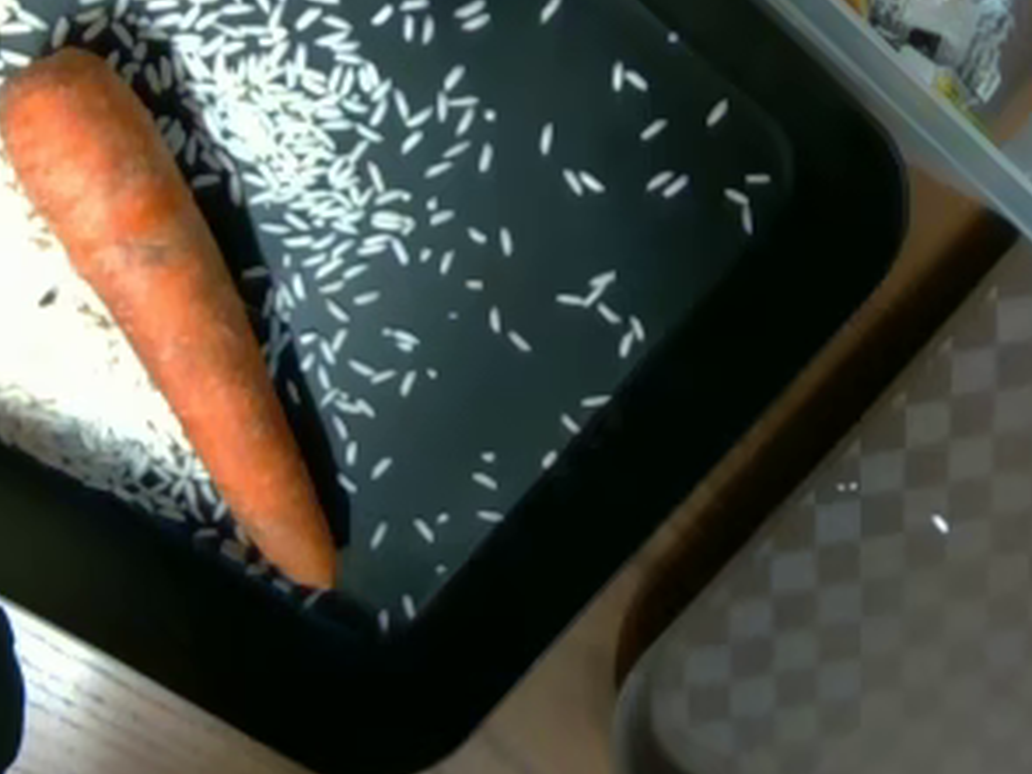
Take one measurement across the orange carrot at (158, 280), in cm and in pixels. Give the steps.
Real span ≈ 13.3 cm
Endpoints: (39, 65), (327, 586)
Apparent span = √((327 - 39)² + (586 - 65)²) = 595 px
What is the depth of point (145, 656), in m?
0.250
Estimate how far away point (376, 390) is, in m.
0.271
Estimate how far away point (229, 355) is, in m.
0.243
